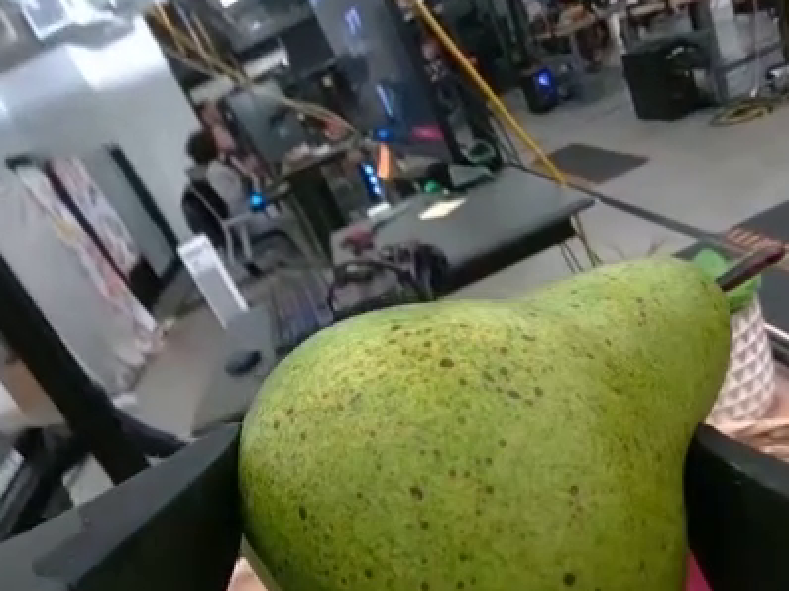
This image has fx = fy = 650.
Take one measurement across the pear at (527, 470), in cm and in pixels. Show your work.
Physical size ≈ 6.5 cm
Edges: (238, 470), (684, 470)
Apparent size = 684 - 238 = 446 px
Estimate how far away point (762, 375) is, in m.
0.65
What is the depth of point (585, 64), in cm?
563.4
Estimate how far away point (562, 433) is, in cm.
8.3
